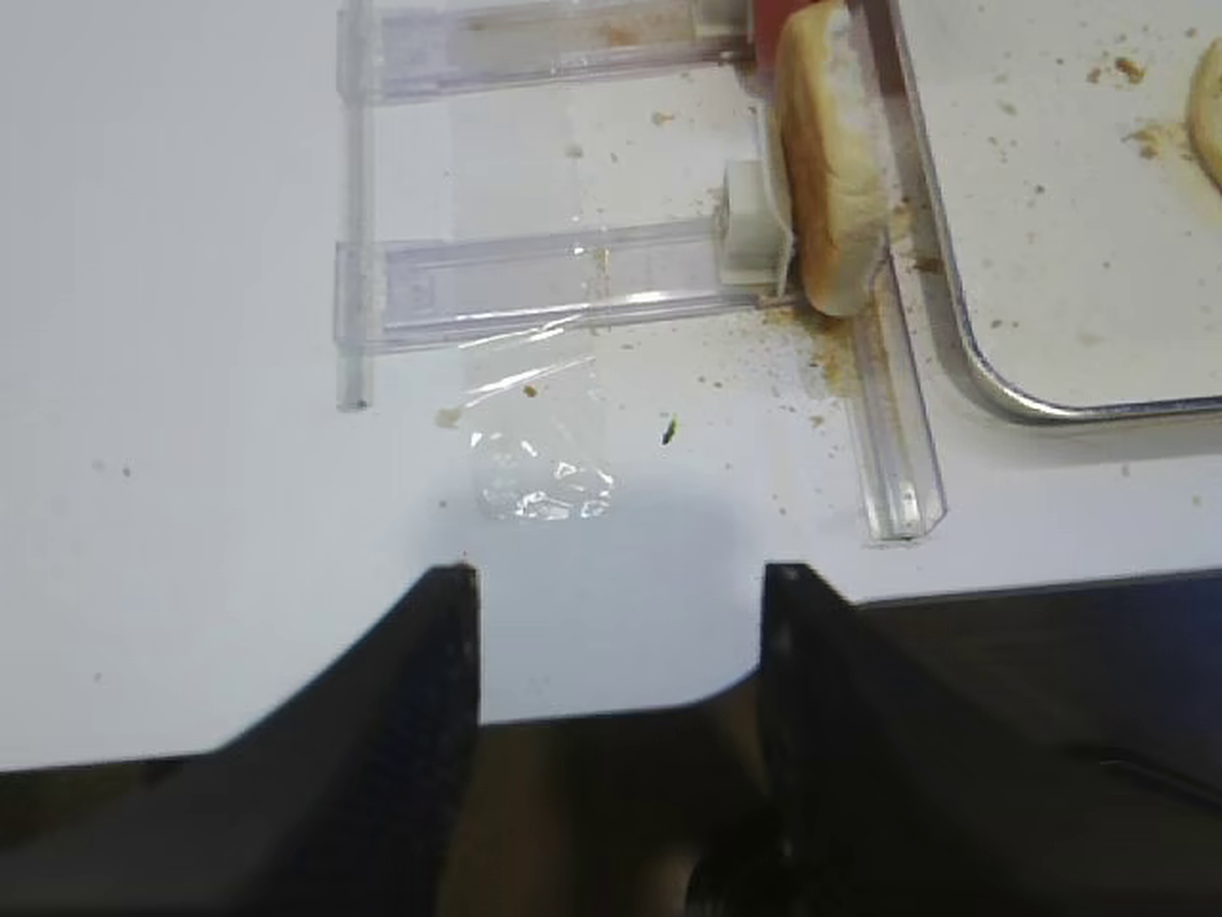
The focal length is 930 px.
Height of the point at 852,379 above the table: 0.0 centimeters
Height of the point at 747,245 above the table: 2.8 centimeters
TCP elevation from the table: 16.3 centimeters
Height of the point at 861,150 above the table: 8.4 centimeters
